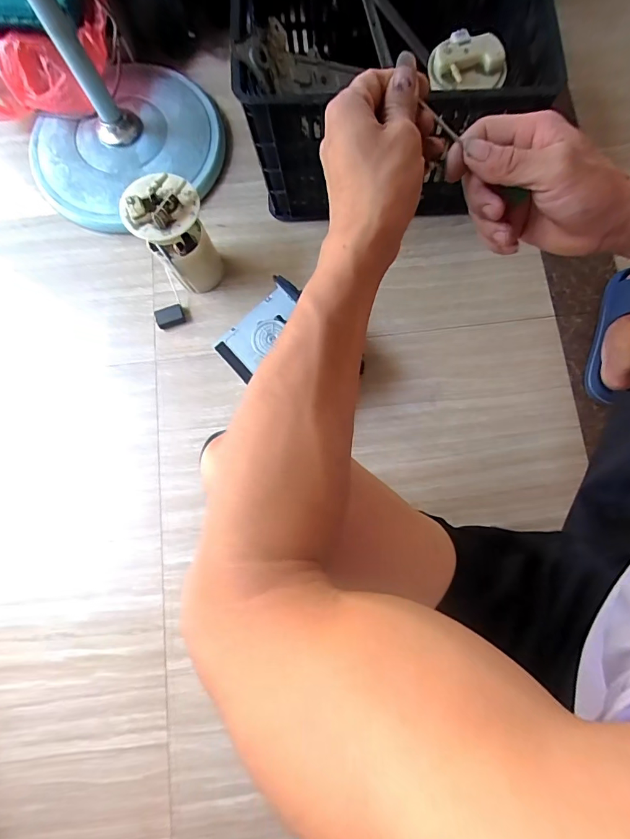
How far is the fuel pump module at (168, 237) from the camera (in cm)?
76.1
